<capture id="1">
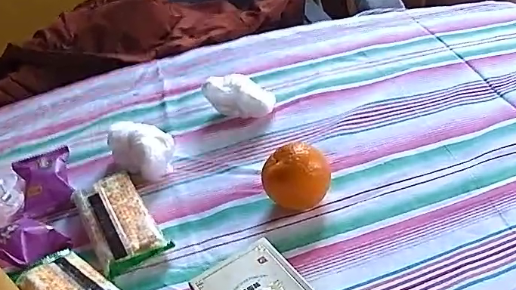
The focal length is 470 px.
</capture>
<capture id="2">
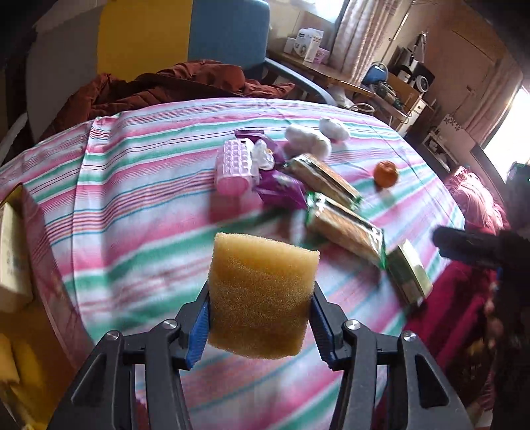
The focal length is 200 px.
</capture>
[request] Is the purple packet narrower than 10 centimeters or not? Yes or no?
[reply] Yes.
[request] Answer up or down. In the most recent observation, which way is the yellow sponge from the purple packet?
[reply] Down.
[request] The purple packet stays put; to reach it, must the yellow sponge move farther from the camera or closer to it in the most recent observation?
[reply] Farther.
